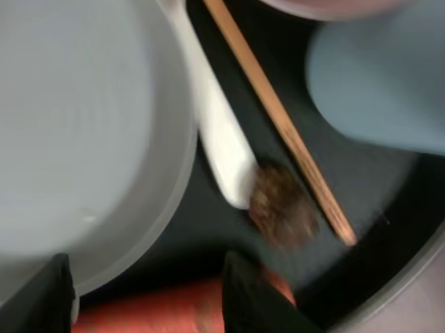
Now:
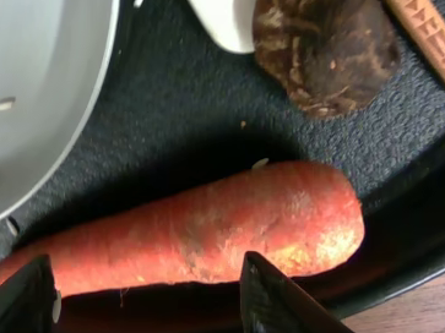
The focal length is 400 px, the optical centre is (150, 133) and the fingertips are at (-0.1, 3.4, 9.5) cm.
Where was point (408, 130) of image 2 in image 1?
[321, 259]
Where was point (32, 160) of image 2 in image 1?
[104, 253]
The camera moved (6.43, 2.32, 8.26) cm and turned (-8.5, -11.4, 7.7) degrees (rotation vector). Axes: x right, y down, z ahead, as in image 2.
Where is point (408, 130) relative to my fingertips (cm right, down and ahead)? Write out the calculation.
In image 1: (321, 259)
Lens distortion: small
Without the rotation = (321, 259) rotated by (8.5, 11.4, -7.7) degrees = (431, 176)
Shift in y = 176 - 130 = 46 px
Pixels from centre = 176 - 133 = 43 px
Depth = (focal length · move down - pixels from centre · move ahead) / shift = (400 · 2.32 - 43 · 8.26) / 46 = (928 - 355.18) / 46 = 572.82 / 46 = 12.5 cm
Right of the camera = (x - centre x) · depth / focal length = (408 - 150) · 12.5 / 400 = 8.1 cm
Down from the camera = (y - centre y) · depth / focal length = (130 - 133) · 12.5 / 400 = -0.1 cm
From the fingertips = (right, down, depth) - fingertips = (8.1, -0.1, 12.5) - (-0.1, 3.4, 9.5) = (8.2, -3.5, 3.0) cm
Between the fingers? no
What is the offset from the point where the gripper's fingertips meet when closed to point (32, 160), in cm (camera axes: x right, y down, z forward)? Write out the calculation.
In image 1: (104, 253)
Lens distortion: small
Without the rotation = (104, 253) rotated by (8.5, 11.4, -7.7) degrees = (196, 190)
Shift in x = 196 - 32 = 164 px
Pixels from centre = 196 - 150 = 46 px
Depth = (focal length · move right - pixels from centre · move ahead) / shift = (400 · 6.43 - 46 · 8.26) / 164 = (2572 - 379.96) / 164 = 2192.04 / 164 = 13.4 cm
Right of the camera = (x - centre x) · depth / focal length = (32 - 150) · 13.4 / 400 = -4.0 cm
Down from the camera = (y - centre y) · depth / focal length = (160 - 133) · 13.4 / 400 = 0.9 cm
From the fingertips = (right, down, depth) - fingertips = (-4.0, 0.9, 13.4) - (-0.1, 3.4, 9.5) = (-3.9, -2.5, 3.9) cm
Between the fingers? no
